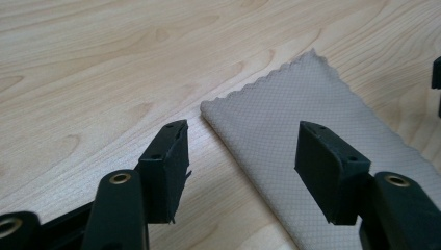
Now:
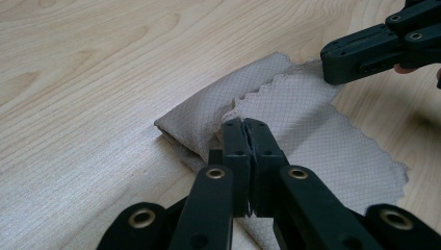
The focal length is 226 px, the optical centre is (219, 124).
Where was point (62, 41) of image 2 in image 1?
[172, 74]
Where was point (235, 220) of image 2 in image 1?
out of view
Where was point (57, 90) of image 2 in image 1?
[166, 122]
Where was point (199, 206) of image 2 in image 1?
on the gripper
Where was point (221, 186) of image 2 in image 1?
on the gripper
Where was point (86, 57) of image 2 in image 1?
[190, 92]
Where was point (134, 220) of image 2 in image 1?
on the gripper
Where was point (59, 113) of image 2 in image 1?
hidden
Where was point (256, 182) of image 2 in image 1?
on the gripper
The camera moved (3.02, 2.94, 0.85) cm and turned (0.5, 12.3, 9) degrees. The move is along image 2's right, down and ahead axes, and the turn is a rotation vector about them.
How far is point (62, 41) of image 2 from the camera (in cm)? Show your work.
Same point in image 1: (172, 74)
Lens distortion: small
Corrected for the turn = (172, 74) rotated by (-0.5, -12.3, -9) degrees = (111, 85)
Parallax in x = 111 - 62 = 49 px
Pixels from centre = 111 - 219 = -108 px
Depth = (focal length × move right - pixels from centre × move ahead) / parallax = (226 × 3.02 - (-108) × 0.85) / 49 = (682.52 - (-91.8)) / 49 = 774.32 / 49 = 15.8 cm
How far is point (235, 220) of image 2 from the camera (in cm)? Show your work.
Same point in image 1: out of view, so can't triangulate
Estimated depth ≈ 11.7 cm
